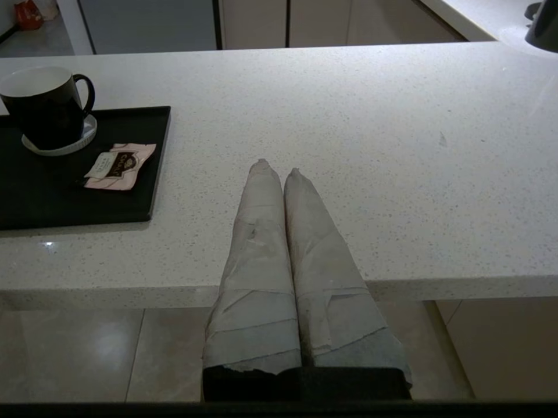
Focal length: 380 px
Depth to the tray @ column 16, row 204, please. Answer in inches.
I'd estimate 16.6 in.
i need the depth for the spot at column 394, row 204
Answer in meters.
The spot at column 394, row 204 sits about 0.447 m away.
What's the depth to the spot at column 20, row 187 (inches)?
It's 17.4 in away.
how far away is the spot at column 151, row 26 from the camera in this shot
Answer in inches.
About 65.2 in.
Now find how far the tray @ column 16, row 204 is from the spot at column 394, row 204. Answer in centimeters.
My estimate is 44.7 cm.
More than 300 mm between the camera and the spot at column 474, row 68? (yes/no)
Yes
